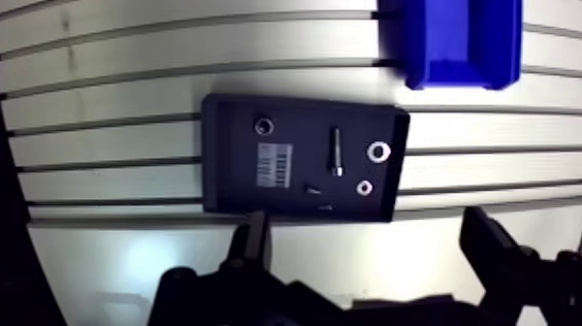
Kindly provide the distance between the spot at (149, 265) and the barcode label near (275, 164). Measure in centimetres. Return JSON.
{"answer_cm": 21.2}

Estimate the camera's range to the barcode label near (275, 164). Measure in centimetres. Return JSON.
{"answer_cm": 42.9}

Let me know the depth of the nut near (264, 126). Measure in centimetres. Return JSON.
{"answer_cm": 40.9}

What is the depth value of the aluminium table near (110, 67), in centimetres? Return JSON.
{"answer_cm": 39.3}

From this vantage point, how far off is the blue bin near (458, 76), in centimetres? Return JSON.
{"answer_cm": 37.4}

